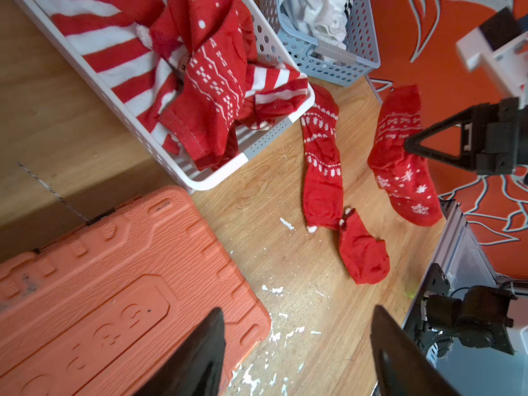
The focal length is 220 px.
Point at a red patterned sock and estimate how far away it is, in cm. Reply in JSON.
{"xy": [324, 182], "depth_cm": 39.1}
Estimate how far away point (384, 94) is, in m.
0.61
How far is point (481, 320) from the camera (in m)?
0.37
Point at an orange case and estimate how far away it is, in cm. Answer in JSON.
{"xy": [89, 310], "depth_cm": 17.7}
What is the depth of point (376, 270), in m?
0.40
